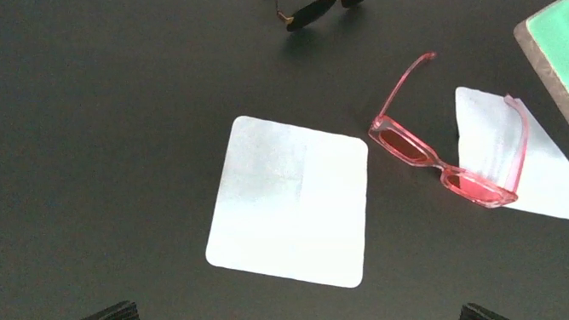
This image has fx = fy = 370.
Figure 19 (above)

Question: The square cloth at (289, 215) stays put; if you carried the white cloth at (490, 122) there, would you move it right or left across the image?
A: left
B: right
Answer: A

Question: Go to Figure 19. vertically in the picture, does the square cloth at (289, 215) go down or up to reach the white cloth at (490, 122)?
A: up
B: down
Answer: A

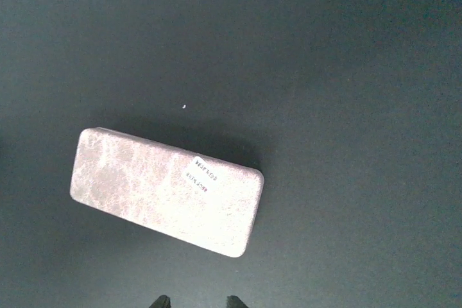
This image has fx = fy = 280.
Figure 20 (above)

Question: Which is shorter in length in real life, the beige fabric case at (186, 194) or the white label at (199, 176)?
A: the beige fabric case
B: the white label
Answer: B

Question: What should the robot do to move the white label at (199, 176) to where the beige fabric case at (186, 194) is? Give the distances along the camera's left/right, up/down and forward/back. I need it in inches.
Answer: 0.4 inches left, 0.5 inches down and 0.1 inches forward

